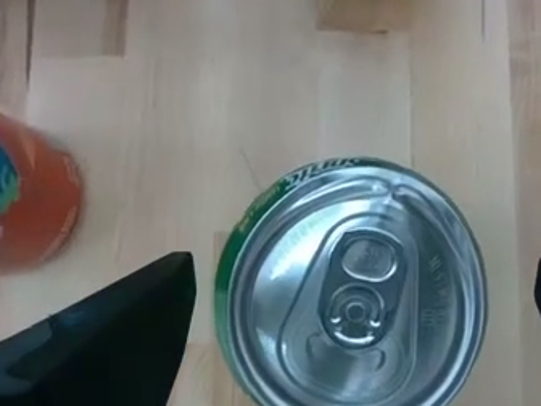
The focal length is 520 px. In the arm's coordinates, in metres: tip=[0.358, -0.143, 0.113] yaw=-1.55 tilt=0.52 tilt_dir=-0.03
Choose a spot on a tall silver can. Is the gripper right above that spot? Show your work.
Tall silver can: pixel (353, 282)
Where the gripper would land: (368, 276)
Offset right in the picture: about -0.003 m
Offset up in the picture: about -0.001 m
Picture right, in the arm's axes = (cos(yaw), sin(yaw)) = (cos(-1.55), sin(-1.55)) = (0.021, -1.000)
Picture up, in the arm's axes = (-sin(yaw), cos(yaw)) = (1.000, 0.021)
Move = offset right * picture right + offset up * picture up = -0.003 * (0.021, -1.000) + (-0.001) * (1.000, 0.021) = (-0.001, 0.003) m
Target = tip + move = (0.358, -0.143) + (-0.001, 0.003) = (0.357, -0.140) m
Length of the move = sqrt((-0.001)^2 + 0.003^2) = 0.003 m
Lined up (within 0.02 m)? 0.003 < 0.02, so yes
